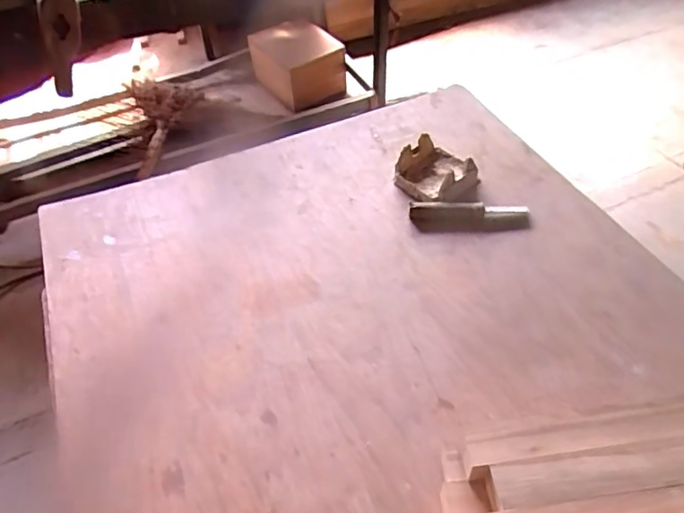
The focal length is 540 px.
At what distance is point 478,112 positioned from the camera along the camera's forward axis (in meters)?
1.015

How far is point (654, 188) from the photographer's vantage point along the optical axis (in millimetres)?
1819

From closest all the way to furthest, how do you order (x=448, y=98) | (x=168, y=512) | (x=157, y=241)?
1. (x=168, y=512)
2. (x=157, y=241)
3. (x=448, y=98)

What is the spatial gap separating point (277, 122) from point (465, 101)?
3.848 feet

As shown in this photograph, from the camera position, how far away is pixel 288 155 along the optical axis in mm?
970

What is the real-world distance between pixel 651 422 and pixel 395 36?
227.5cm

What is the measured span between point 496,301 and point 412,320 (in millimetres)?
113

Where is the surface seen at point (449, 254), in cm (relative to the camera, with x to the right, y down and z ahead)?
(15.7, -0.3, 78.7)

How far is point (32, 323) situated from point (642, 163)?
2098 millimetres

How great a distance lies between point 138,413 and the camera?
0.654 metres

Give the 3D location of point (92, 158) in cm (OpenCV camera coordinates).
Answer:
(-100.2, -39.5, 216.7)

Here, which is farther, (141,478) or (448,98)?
(448,98)

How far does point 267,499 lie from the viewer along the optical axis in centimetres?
58.7

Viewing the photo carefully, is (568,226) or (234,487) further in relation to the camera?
(568,226)

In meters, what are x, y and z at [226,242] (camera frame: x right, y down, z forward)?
(-0.174, -0.021, 0.811)

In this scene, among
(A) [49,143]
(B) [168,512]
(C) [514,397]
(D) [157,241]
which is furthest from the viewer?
(A) [49,143]

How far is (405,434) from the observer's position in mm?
629

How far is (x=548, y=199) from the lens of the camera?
2.836 ft

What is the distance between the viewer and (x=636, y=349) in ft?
2.163

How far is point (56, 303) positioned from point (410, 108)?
671 mm

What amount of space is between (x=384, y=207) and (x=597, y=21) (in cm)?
205.4

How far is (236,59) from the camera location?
2.286 metres

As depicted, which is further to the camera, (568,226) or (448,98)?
(448,98)
